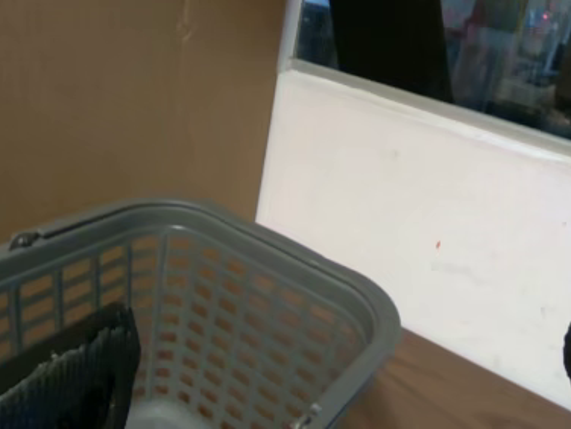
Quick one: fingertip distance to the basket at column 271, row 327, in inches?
The gap is 16.3 inches.
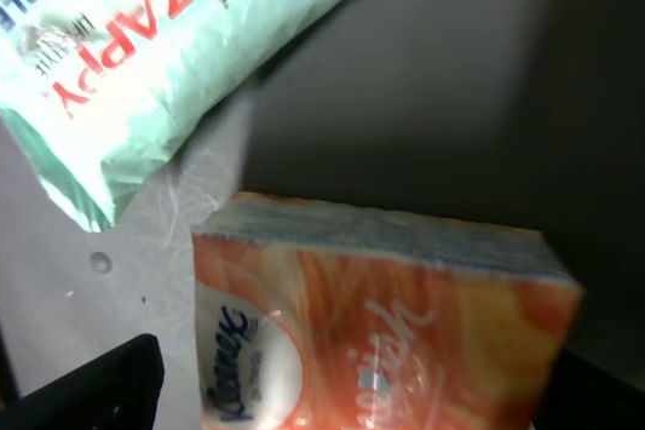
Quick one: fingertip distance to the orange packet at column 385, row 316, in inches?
The gap is 1.1 inches.
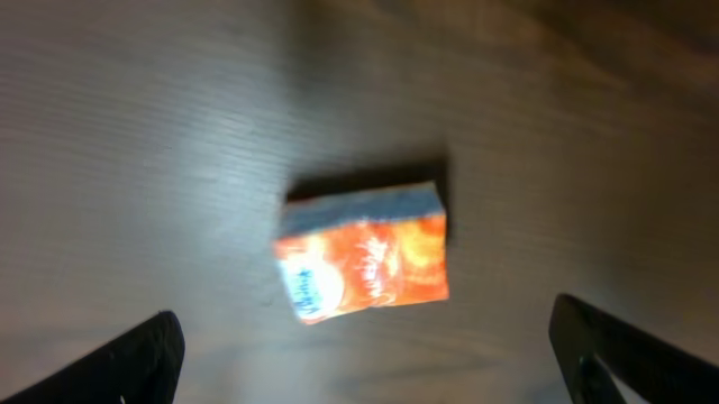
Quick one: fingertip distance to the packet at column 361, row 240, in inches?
The gap is 2.4 inches.
